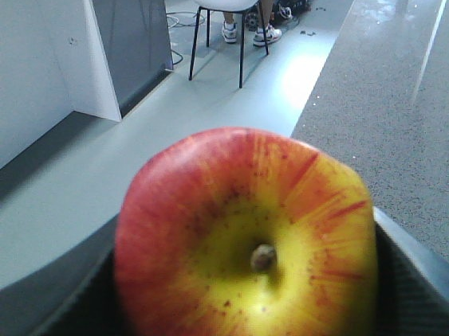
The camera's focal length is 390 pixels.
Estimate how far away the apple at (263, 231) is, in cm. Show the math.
Actual size ≈ 5.9 cm
Opposite edges: (116, 231), (374, 231)
Apparent size = 374 − 116 = 258 px
Depth = focal length × actual size / apparent size = 390 × 5.9 / 258 = 8.9 cm
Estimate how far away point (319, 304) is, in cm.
8.2
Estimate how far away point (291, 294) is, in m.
0.08
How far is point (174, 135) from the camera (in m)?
2.18
